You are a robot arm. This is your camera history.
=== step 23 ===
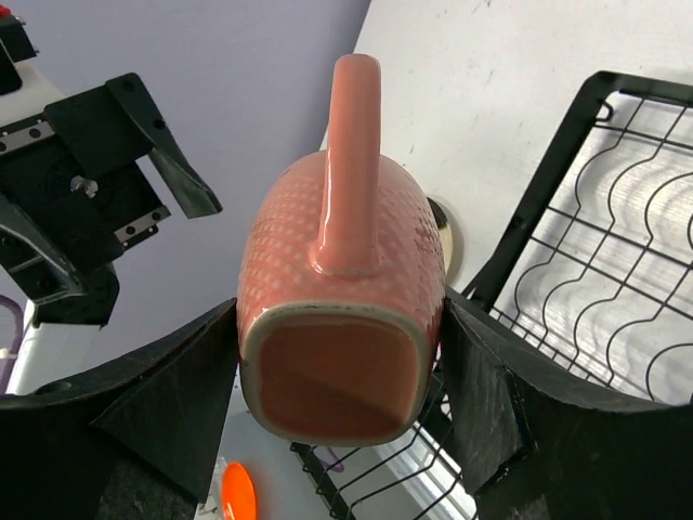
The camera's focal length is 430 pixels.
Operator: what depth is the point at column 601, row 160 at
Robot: About 0.421 metres
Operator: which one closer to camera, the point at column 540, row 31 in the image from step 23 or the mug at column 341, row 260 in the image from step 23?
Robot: The mug at column 341, row 260 in the image from step 23
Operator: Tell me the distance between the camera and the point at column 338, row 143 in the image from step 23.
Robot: About 0.117 metres
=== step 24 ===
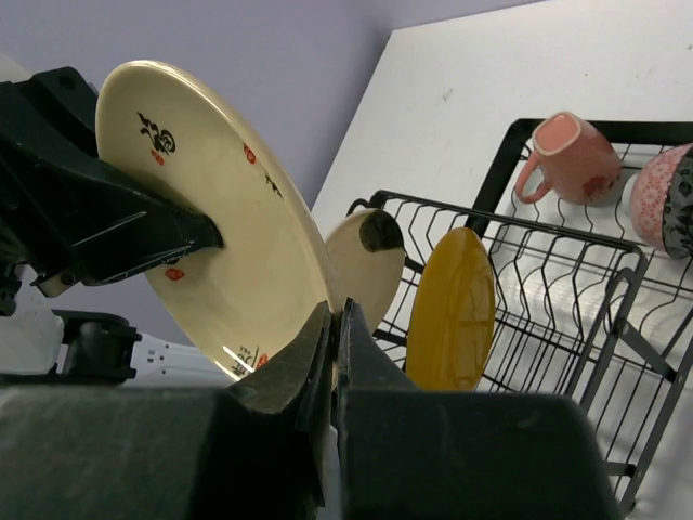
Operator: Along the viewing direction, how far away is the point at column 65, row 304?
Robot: About 0.719 metres
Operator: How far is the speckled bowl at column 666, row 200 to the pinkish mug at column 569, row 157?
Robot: About 0.109 metres
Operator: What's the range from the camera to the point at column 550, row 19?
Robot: About 0.686 metres
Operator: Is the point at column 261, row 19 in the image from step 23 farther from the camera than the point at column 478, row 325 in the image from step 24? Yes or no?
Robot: Yes
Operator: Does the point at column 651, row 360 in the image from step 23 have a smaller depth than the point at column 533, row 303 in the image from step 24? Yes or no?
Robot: Yes
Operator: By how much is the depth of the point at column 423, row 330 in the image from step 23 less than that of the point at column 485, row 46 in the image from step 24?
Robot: 0.653 metres
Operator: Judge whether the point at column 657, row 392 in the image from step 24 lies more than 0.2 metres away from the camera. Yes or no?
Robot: Yes
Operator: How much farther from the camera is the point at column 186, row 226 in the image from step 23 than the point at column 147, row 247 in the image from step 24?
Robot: 0.558 metres
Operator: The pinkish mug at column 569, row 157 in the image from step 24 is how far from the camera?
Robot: About 0.463 metres
